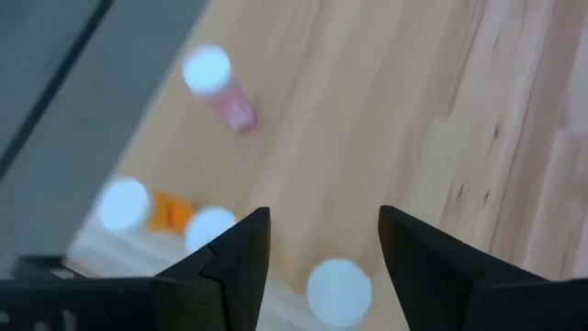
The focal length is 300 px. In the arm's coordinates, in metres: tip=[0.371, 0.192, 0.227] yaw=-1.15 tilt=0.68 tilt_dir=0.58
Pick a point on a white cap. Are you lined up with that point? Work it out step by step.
White cap: pixel (340, 284)
Where the gripper would land if lowered straight down: (329, 239)
Gap right in the picture ≈ 0.005 m
Gap up in the picture ≈ -0.023 m
Picture right, in the arm's axes = (cos(yaw), sin(yaw)) = (cos(-1.15), sin(-1.15)) = (0.408, -0.913)
Picture up, in the arm's axes = (-sin(yaw), cos(yaw)) = (0.913, 0.408)
Move = gap right * picture right + gap up * picture up = 0.005 * (0.408, -0.913) + (-0.023) * (0.913, 0.408) = (-0.019, -0.014) m
New position = tip + move = (0.371, 0.192) + (-0.019, -0.014) = (0.352, 0.178) m
Distance to move = sqrt((-0.019)^2 + (-0.014)^2) = 0.024 m
Lined up (within 0.02 m)? 0.024 >= 0.02, so no
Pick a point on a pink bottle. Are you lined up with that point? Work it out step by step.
Pink bottle: pixel (209, 78)
Where the gripper would land if lowered straight down: (329, 239)
Gap right in the picture ≈ -0.059 m
Gap up in the picture ≈ 0.077 m
Picture right, in the arm's axes = (cos(yaw), sin(yaw)) = (cos(-1.15), sin(-1.15)) = (0.408, -0.913)
Picture up, in the arm's axes = (-sin(yaw), cos(yaw)) = (0.913, 0.408)
Move = gap right * picture right + gap up * picture up = -0.059 * (0.408, -0.913) + 0.077 * (0.913, 0.408) = (0.046, 0.085) m
New position = tip + move = (0.371, 0.192) + (0.046, 0.085) = (0.417, 0.277) m
Distance to move = sqrt(0.046^2 + 0.085^2) = 0.097 m
Lined up (within 0.02 m)? 0.097 >= 0.02, so no
